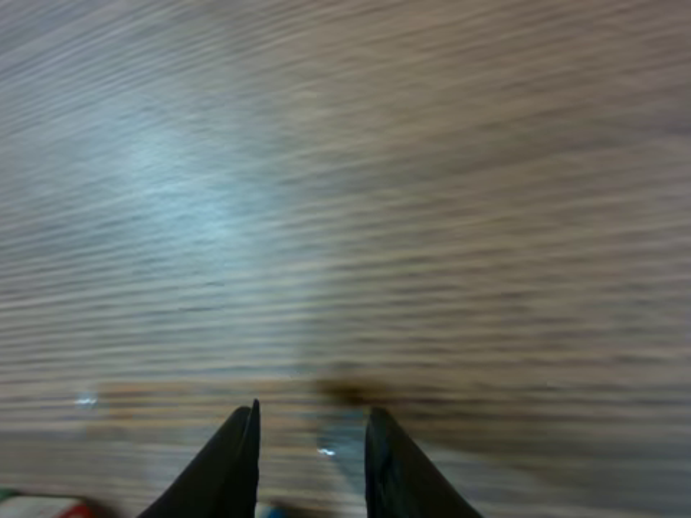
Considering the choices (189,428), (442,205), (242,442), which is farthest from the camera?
(189,428)

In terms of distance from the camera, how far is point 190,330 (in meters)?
0.115

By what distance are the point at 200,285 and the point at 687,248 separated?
0.100 meters

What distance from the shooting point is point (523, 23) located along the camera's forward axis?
0.089 metres

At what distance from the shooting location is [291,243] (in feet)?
0.346

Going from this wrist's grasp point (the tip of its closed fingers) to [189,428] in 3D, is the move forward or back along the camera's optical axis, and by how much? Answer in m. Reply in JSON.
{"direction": "forward", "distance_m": 0.023}

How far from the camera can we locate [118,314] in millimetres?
121

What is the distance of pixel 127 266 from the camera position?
11.9cm

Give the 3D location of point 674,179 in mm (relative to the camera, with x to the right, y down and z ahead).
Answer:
(57, -14, 85)

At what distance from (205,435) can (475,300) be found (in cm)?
7.5

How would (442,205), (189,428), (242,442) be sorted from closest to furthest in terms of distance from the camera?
(242,442)
(442,205)
(189,428)

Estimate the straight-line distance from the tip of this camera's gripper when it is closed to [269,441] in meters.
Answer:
0.023

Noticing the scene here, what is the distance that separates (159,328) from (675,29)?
0.124 metres

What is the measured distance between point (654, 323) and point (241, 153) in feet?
0.294

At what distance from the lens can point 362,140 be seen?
0.325ft

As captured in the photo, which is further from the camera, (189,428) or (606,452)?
(189,428)

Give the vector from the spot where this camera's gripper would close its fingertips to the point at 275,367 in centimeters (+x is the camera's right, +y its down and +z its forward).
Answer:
(-1.0, -0.9, 1.5)

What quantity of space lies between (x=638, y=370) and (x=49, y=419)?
151mm

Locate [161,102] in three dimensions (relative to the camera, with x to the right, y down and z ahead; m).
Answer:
(-0.045, -0.039, 0.112)

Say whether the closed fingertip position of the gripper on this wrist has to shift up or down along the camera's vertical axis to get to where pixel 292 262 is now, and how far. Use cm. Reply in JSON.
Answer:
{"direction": "up", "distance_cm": 3.4}

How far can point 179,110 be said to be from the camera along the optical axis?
0.111 metres

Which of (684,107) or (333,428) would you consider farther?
(333,428)

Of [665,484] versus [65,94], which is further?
[65,94]

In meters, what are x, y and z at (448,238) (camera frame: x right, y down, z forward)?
(0.021, -0.004, 0.096)

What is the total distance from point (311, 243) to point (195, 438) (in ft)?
0.198

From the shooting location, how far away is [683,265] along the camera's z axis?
8.6 cm

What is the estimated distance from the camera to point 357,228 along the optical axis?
10.1 centimetres
